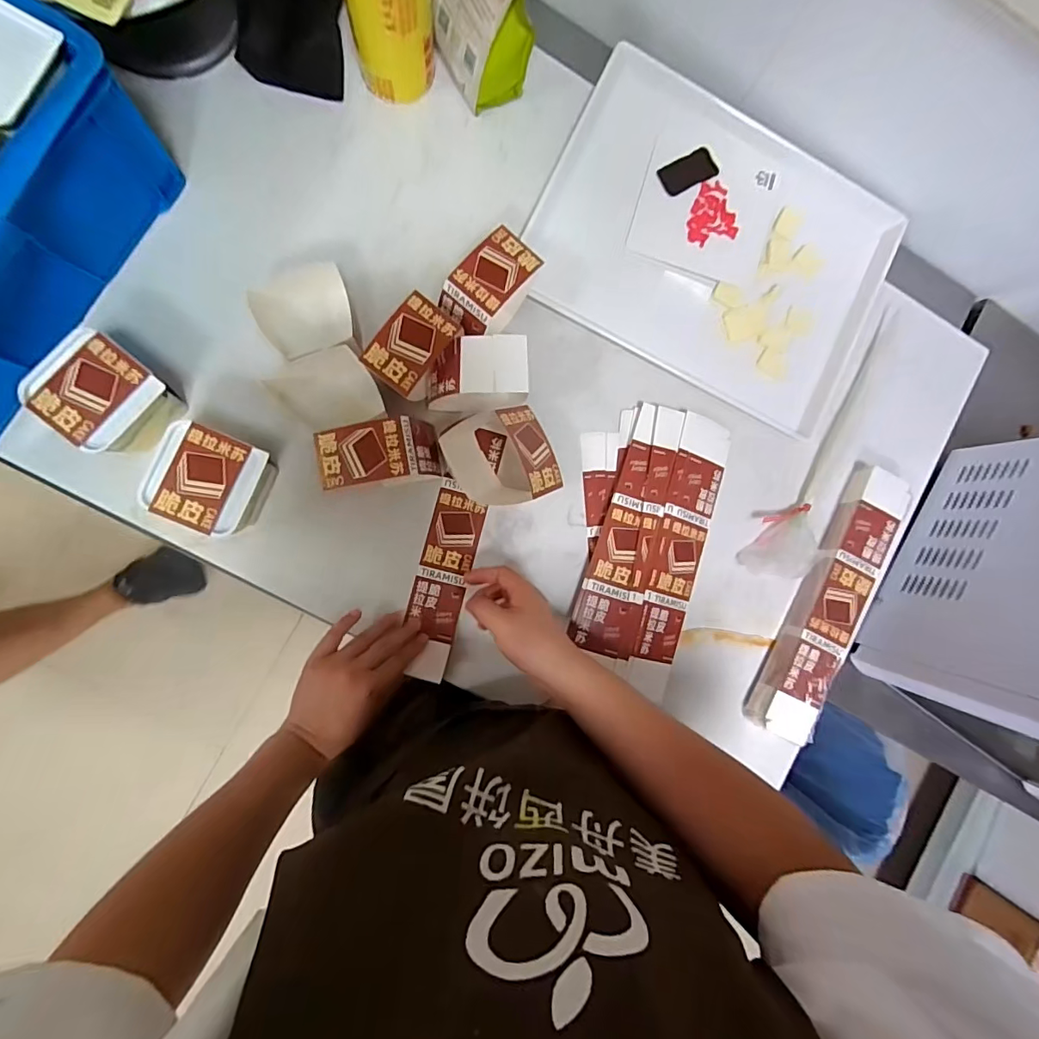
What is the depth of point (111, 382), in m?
0.46
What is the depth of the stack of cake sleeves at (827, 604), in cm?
61.5
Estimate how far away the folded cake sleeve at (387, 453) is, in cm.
53.3
